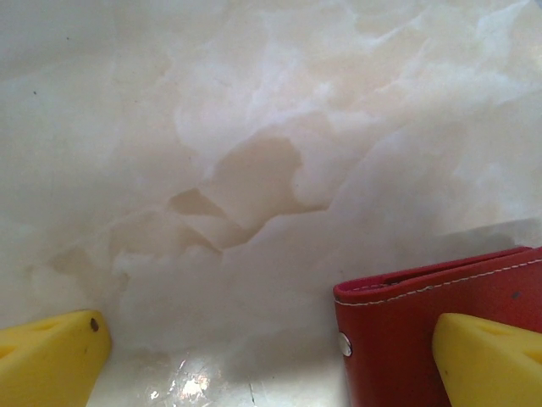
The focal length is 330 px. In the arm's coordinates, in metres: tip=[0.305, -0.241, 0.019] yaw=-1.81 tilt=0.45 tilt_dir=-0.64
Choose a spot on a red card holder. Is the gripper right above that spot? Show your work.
Red card holder: pixel (388, 313)
Where the gripper would land: (264, 319)
Gap right in the picture ≈ 0.032 m
Gap up in the picture ≈ 0.006 m
Picture right, in the arm's axes = (cos(yaw), sin(yaw)) = (cos(-1.81), sin(-1.81)) = (-0.237, -0.972)
Picture up, in the arm's axes = (-sin(yaw), cos(yaw)) = (0.972, -0.237)
Move = gap right × picture right + gap up × picture up = 0.032 × (-0.237, -0.972) + 0.006 × (0.972, -0.237) = (-0.002, -0.033) m
New position = tip + move = (0.305, -0.241) + (-0.002, -0.033) = (0.303, -0.274) m
Length of the move = √((-0.002)² + (-0.033)²) = 0.033 m
Lined up (within 0.02 m)? 0.033 ≥ 0.02, so no
